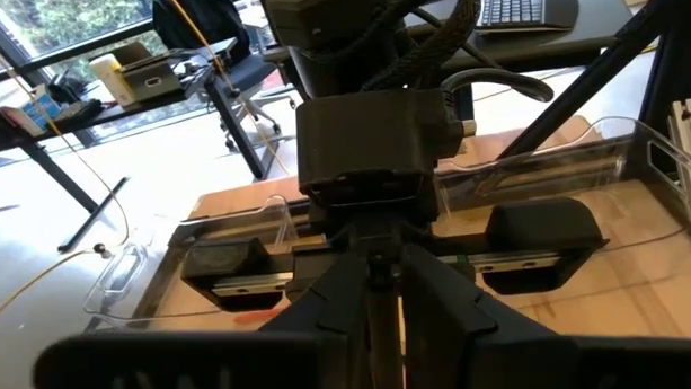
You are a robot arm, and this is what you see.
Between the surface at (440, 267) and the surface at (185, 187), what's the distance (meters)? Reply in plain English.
Going straight from the surface at (440, 267) to the surface at (185, 187) covers 2.89 m.
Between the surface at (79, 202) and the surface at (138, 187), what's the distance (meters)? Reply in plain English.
Going straight from the surface at (79, 202) to the surface at (138, 187) covers 0.42 m.
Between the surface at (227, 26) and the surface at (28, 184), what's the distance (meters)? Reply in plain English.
Going straight from the surface at (227, 26) to the surface at (28, 184) covers 2.65 m.
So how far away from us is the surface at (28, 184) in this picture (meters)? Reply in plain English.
From the viewpoint of this photo, the surface at (28, 184) is 3.63 m away.
